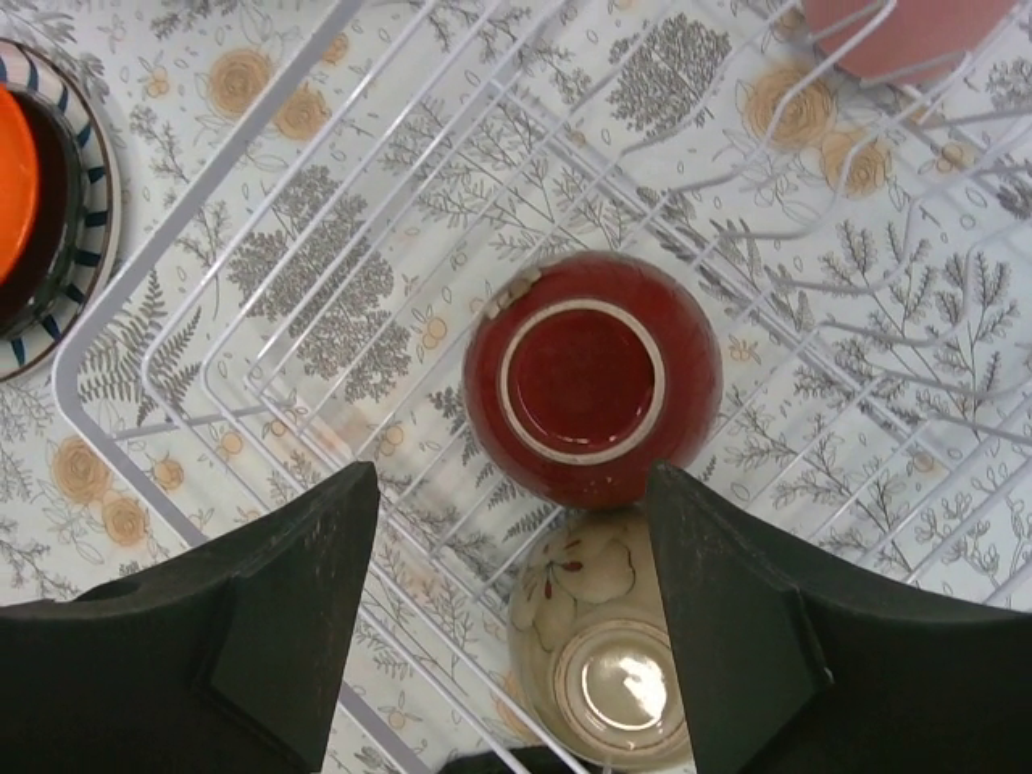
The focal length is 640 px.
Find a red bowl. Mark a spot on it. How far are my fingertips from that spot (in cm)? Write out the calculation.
Where the fingertips would meet: pixel (510, 475), depth ≈ 14.9 cm
Red bowl: pixel (592, 379), depth ≈ 22.7 cm
Ahead = object depth - fingertip depth = 22.7 - 14.9 = 7.8 cm
Right of the fingertips ≈ 2.9 cm
Down from the fingertips ≈ -2.4 cm
Total distance = √(ahead² + right² + down²) = √(7.8² + 2.9² + (-2.4)²) = 8.7 cm
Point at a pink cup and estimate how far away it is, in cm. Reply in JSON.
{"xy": [923, 31], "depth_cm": 24.0}
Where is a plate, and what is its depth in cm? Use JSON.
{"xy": [26, 71], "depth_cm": 35.9}
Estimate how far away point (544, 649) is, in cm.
24.3
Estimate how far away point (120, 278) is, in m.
0.227
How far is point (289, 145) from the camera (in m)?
0.342
